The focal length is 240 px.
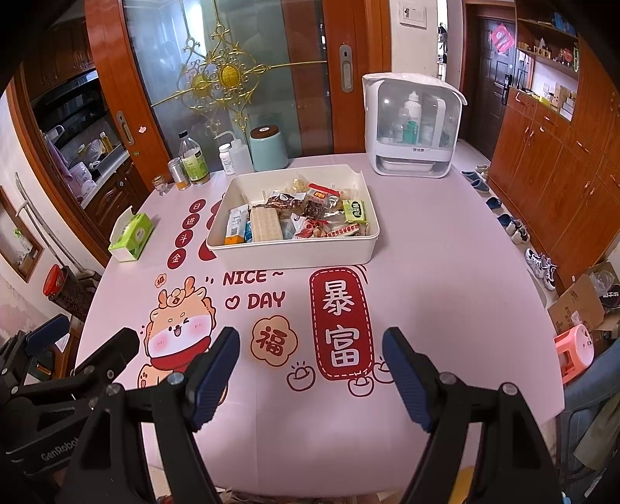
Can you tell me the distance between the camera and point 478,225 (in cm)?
48.9

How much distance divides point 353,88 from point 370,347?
27.78 inches

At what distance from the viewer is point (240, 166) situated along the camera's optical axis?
66.3 cm

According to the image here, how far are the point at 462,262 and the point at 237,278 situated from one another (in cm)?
47.3

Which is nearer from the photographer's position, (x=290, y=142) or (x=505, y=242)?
(x=505, y=242)

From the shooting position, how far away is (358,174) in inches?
20.73

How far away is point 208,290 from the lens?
450 mm

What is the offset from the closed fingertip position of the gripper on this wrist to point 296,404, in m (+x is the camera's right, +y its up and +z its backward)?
(-0.022, -0.169, -0.182)

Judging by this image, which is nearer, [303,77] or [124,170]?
[303,77]

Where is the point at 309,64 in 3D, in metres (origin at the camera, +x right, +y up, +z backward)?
(-0.004, 0.603, -0.515)

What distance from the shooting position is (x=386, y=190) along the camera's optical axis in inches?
23.19

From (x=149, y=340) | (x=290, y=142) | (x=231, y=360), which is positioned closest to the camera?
(x=231, y=360)

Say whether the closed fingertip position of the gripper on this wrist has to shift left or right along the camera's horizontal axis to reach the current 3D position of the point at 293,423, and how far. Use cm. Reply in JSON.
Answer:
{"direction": "left", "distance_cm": 2.6}

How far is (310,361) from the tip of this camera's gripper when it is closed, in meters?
0.248

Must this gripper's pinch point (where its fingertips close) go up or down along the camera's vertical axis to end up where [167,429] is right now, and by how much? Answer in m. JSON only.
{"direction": "down", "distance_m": 0.017}

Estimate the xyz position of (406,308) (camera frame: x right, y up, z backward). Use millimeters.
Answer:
(168, -73, -387)

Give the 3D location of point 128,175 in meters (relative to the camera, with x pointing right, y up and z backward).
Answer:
(-1.377, 0.697, -1.302)

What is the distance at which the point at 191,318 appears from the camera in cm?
41.3

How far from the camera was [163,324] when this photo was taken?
409 millimetres

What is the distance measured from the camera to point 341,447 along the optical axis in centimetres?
26.4

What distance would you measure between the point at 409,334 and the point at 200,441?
39.0cm

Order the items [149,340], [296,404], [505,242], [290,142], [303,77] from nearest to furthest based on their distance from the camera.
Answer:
[296,404] < [149,340] < [505,242] < [303,77] < [290,142]

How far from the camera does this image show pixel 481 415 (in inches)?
2.41

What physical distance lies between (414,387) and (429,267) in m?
0.406

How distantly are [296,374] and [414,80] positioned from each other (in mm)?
689

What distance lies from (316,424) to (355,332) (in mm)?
161

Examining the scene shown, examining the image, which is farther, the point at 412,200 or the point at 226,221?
the point at 412,200
